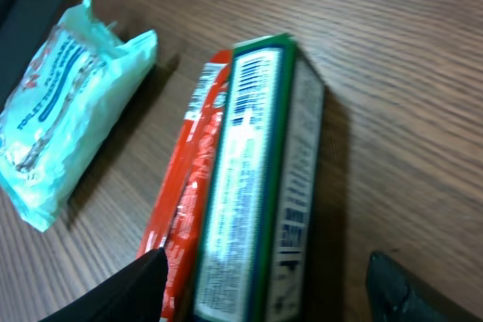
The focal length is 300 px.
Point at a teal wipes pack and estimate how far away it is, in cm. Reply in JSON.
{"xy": [88, 68], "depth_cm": 15.5}
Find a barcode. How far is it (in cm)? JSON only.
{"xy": [212, 68], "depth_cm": 14.6}
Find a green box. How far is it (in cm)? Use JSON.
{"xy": [260, 200], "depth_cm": 8.5}
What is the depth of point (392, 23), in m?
0.12
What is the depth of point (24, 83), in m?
0.17
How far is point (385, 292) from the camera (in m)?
0.08
